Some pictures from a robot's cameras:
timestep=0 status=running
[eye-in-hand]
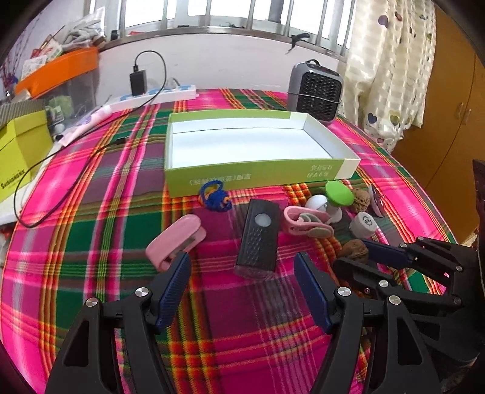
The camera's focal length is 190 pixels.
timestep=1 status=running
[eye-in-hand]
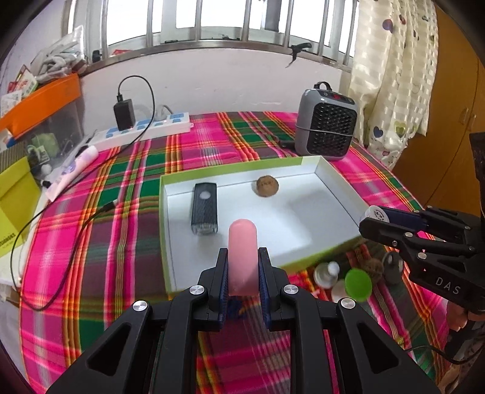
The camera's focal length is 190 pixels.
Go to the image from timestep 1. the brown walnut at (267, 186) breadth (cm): 3
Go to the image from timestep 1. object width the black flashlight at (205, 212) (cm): 3
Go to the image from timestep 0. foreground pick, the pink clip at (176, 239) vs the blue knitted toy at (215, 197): pink clip
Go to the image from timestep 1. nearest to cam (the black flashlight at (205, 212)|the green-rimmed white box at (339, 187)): black flashlight
